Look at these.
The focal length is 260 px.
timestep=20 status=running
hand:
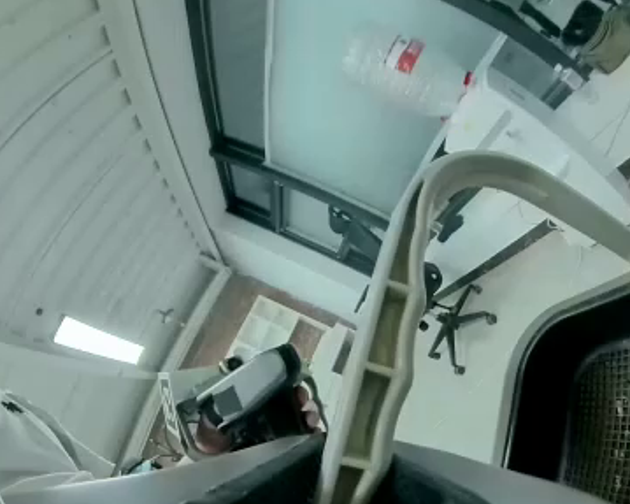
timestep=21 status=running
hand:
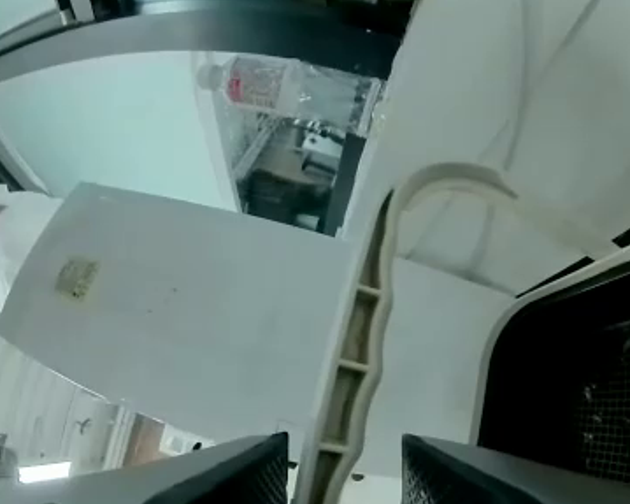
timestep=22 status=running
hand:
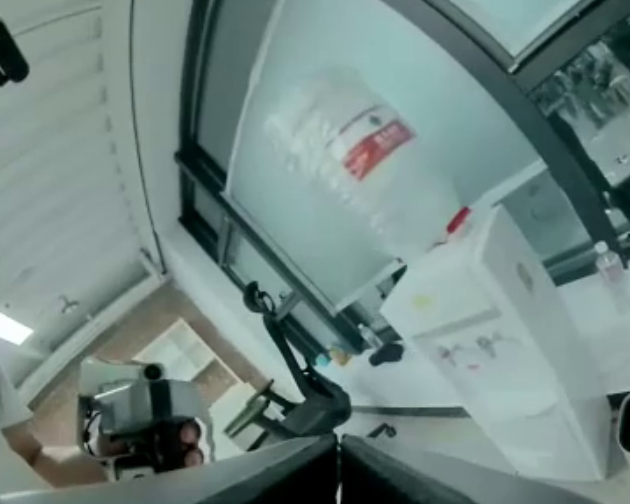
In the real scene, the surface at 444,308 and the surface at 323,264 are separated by 1.3 meters, point to point.
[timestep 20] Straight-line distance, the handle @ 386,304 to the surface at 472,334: 1.8 meters.
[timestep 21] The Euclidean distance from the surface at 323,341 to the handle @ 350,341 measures 0.2 meters.
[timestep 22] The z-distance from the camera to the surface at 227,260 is 2.7 meters.
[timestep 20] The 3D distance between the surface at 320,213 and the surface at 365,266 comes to 0.8 meters.
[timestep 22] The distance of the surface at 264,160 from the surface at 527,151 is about 1.4 meters.
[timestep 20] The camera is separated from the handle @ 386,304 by 0.1 meters.
